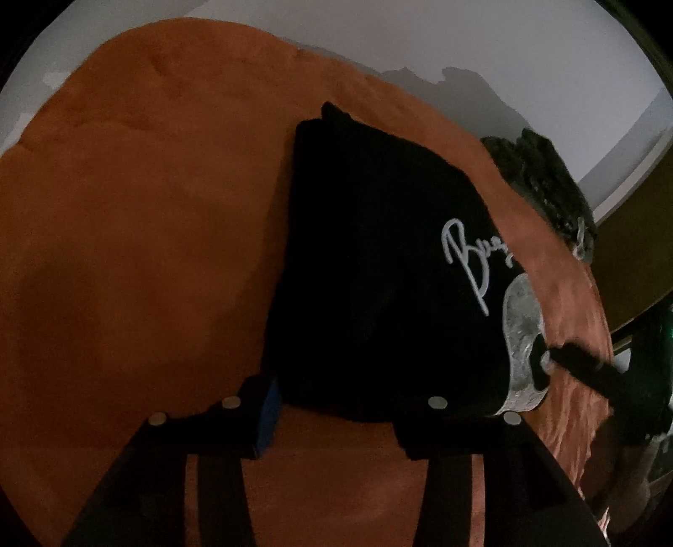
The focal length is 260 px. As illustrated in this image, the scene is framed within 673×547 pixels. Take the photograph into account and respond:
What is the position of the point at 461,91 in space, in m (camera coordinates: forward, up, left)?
(0.620, 0.649, -0.421)

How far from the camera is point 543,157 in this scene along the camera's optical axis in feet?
1.713

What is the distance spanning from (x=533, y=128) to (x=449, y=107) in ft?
1.195

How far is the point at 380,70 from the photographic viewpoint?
61.8cm

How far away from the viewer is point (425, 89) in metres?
0.649

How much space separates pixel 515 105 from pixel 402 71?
1.410 feet

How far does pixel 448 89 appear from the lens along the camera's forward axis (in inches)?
24.73

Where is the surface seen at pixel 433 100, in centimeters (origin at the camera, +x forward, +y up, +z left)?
(67.5, 62.4, -33.0)

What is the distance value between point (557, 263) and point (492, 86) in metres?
0.649

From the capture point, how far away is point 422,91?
65.8cm

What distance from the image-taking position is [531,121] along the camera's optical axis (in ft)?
2.018

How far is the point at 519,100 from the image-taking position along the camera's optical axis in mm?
568

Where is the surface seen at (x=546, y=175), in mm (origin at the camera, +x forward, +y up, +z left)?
(518, 315, -607)

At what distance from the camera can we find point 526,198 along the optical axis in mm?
513

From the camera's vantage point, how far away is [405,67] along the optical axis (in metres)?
0.593
